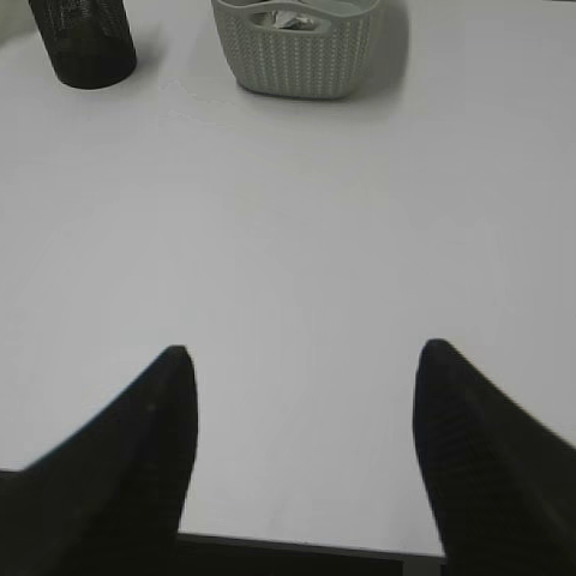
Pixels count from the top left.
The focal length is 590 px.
What's the approach distance from the fingertips to the basket at pixel 318,63 in inches? Leave out the unit.
16.6
The gripper should point straight at the basket at pixel 318,63. How far must it move in each in-plane direction in inches?
right: 0.6 and up: 0.9
